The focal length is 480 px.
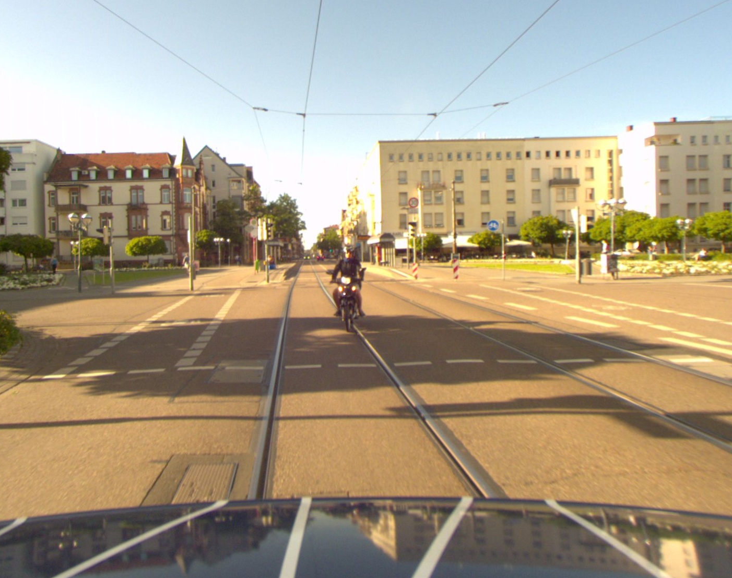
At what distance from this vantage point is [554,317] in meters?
11.8

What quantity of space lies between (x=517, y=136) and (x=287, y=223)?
122 ft

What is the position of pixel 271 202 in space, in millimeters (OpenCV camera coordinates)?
(-15063, -13580, 71834)

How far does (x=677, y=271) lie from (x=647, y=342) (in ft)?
68.9

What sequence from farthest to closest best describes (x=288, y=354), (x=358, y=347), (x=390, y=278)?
(x=390, y=278) → (x=358, y=347) → (x=288, y=354)

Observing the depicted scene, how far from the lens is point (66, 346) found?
9077 mm

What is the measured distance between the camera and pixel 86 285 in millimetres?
26946

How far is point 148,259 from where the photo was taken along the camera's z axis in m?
69.2

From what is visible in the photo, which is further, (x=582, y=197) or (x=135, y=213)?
(x=582, y=197)

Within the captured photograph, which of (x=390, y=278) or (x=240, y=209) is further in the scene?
(x=240, y=209)

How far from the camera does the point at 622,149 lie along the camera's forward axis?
250 ft

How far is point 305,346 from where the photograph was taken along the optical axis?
28.0ft

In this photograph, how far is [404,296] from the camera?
17.5m

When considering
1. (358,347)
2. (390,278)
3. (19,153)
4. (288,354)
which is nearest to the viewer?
(288,354)

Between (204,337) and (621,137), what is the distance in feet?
268

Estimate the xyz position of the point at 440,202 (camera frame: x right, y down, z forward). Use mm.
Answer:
(10539, -13196, 72779)

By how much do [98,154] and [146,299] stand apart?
6682cm

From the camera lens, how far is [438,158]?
73.1 m

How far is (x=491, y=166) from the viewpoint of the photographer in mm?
74217

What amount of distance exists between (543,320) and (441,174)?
214 feet

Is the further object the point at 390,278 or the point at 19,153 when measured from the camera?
the point at 19,153

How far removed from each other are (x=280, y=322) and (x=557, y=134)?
2936 inches

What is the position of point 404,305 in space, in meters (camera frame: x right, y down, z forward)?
(1.03, 0.47, 14.77)
